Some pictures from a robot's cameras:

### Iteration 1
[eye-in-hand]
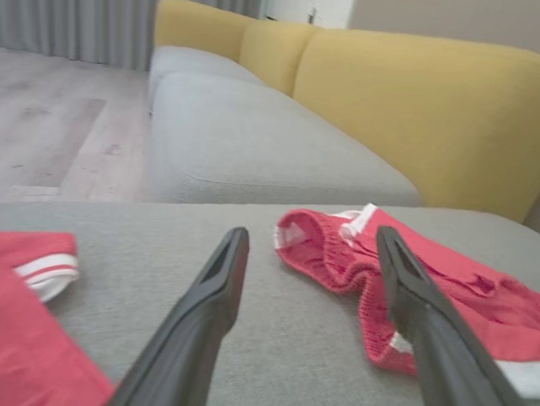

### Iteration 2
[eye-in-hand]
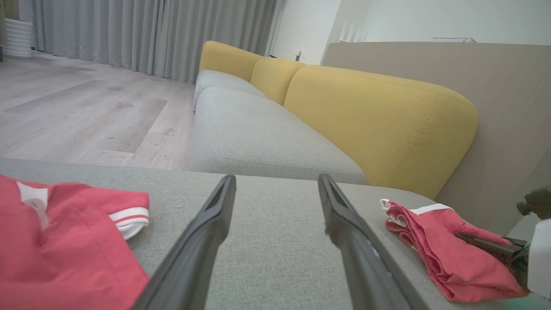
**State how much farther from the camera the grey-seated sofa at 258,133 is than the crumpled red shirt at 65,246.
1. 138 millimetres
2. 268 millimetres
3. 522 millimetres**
3.

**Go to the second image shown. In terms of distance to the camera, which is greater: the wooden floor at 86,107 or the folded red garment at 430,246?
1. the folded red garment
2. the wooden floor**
2.

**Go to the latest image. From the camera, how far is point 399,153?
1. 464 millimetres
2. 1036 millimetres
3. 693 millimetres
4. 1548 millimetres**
3.

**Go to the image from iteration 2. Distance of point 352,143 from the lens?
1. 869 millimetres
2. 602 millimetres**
1.

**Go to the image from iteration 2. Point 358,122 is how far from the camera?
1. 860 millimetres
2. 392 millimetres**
1.

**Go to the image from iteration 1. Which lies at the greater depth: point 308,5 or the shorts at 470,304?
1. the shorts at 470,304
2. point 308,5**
2.

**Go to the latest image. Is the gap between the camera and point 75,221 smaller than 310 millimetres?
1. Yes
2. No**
1.

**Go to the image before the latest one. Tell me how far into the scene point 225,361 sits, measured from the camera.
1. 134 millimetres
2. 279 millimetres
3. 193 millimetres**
3.

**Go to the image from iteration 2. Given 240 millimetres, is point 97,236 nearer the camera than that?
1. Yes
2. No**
1.

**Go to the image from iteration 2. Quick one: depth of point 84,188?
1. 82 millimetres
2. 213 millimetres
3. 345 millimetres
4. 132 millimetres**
2.

